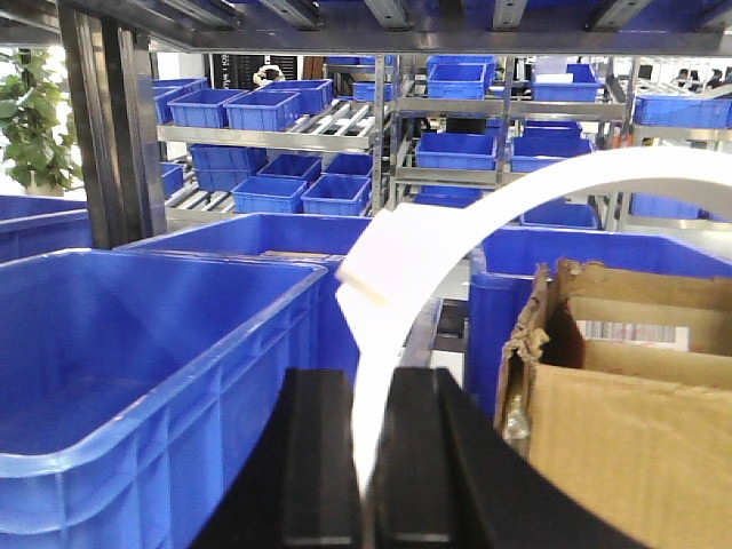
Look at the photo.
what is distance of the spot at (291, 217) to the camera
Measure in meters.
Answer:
1.069 m
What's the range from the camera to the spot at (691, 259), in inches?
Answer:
31.2 in
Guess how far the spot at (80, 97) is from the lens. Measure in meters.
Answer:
0.822 m
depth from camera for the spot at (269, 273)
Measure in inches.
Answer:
24.5 in
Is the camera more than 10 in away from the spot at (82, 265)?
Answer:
yes
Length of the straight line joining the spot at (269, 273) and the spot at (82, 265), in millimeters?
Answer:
221 mm
